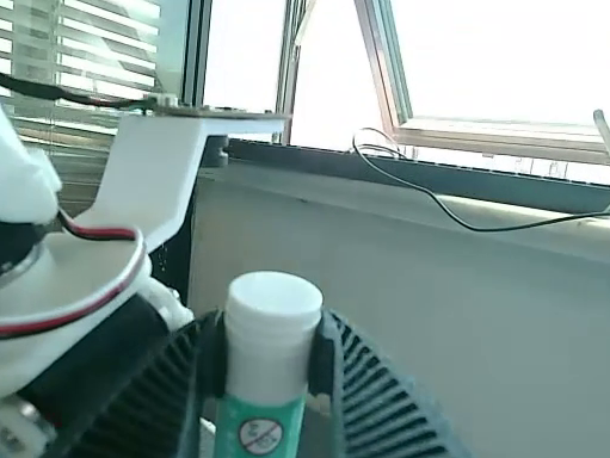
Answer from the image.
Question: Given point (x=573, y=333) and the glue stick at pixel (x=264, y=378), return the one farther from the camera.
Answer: point (x=573, y=333)

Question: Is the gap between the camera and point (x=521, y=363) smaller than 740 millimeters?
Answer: yep

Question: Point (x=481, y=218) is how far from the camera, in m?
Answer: roughly 0.423 meters

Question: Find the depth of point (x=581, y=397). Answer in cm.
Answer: roughly 42.1 centimeters

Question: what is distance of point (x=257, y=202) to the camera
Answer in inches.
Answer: roughly 25.7 inches

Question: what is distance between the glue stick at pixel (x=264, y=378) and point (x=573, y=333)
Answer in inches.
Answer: roughly 14.8 inches

